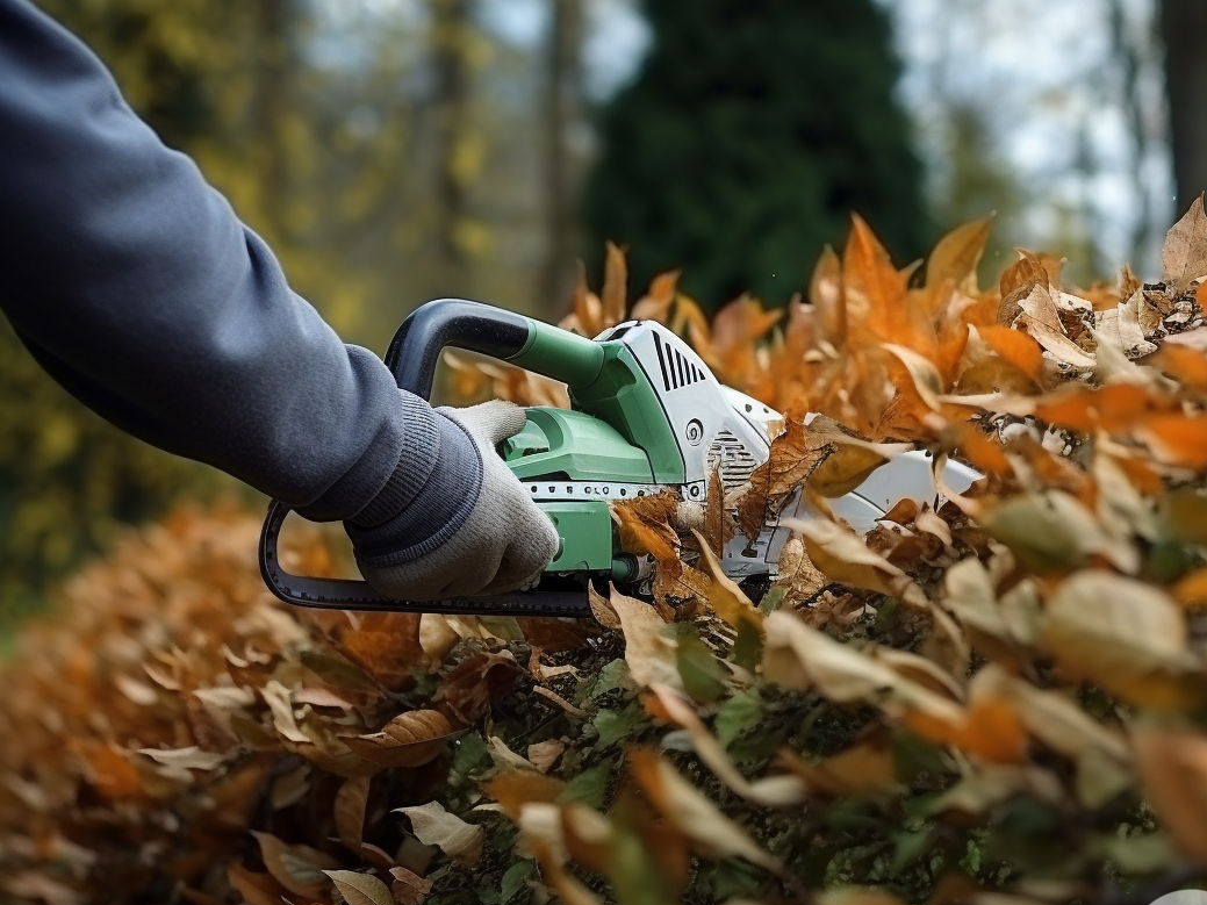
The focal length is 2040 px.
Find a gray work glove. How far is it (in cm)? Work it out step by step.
Location: (473, 537)
Opposite edges: (416, 600), (525, 410)
Size in the image = sqrt((525 - 416)^2 + (600 - 410)^2) = 219 px
True size: about 11.6 cm
Distance = focal length * true size / size in the image = 2040 * 11.6 / 219 = 108.1 cm
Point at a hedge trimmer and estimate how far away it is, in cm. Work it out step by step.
Location: (604, 455)
Opposite edges: (267, 512), (967, 468)
Size in the image = sqrt((967 - 267)^2 + (512 - 468)^2) = 701 px
True size: about 40.4 cm
Distance = focal length * true size / size in the image = 2040 * 40.4 / 701 = 117.6 cm
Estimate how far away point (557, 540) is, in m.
1.107
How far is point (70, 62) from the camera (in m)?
0.953
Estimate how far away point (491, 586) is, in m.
1.111
